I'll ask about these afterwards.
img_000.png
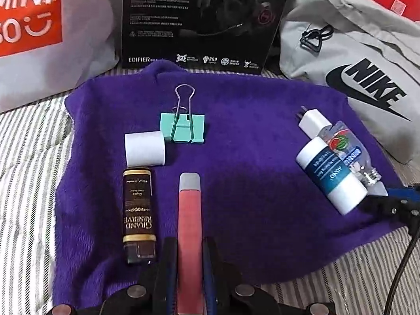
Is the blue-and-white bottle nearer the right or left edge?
Right
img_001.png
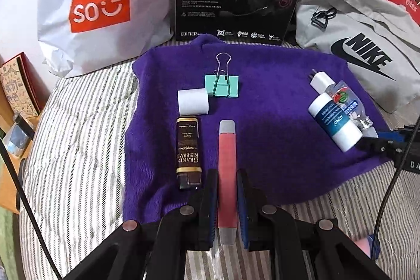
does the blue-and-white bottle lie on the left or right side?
Right
